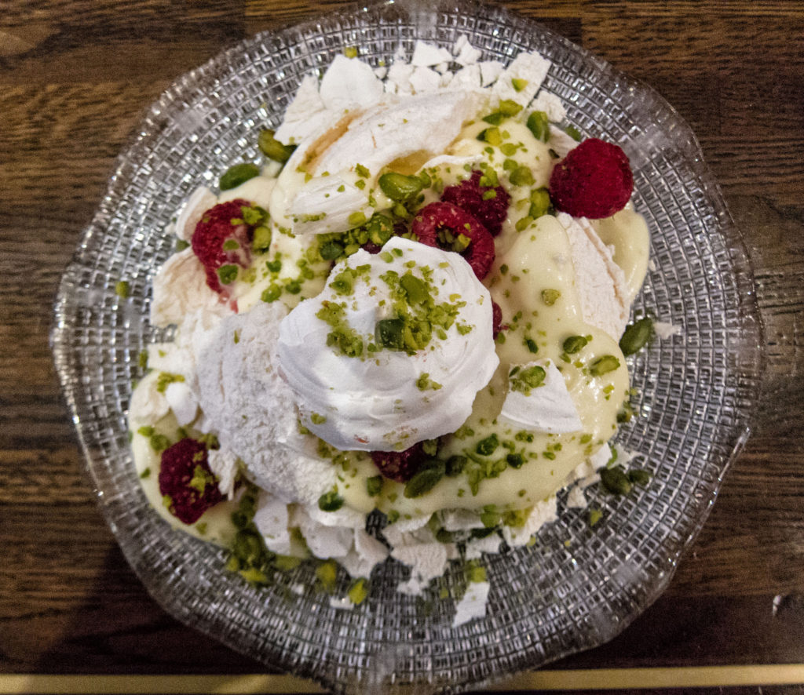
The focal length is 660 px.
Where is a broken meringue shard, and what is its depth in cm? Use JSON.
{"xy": [367, 147], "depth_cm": 16.1}
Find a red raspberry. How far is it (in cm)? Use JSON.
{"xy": [219, 236], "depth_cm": 17.2}
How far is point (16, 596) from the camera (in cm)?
19.4
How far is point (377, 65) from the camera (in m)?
0.19
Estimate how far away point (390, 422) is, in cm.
14.0
